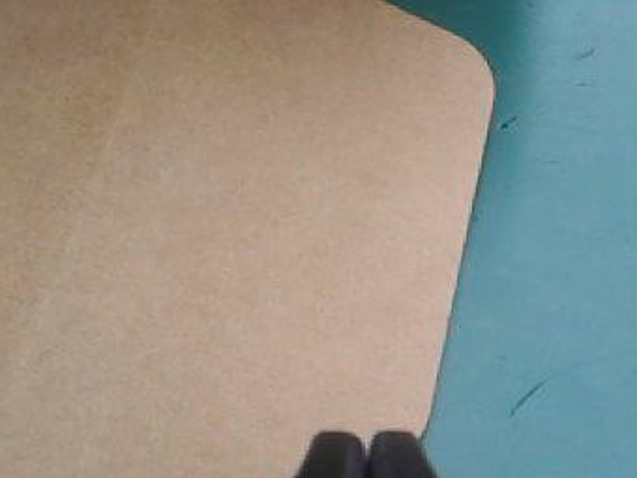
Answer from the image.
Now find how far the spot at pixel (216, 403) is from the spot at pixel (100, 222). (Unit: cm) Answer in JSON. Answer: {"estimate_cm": 6}
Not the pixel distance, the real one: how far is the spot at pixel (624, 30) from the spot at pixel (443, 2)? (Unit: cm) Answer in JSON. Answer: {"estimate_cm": 5}
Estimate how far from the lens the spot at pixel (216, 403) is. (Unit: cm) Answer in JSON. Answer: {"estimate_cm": 22}
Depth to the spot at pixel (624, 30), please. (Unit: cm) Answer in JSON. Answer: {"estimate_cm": 27}
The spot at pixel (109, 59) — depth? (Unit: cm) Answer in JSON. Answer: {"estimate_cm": 27}
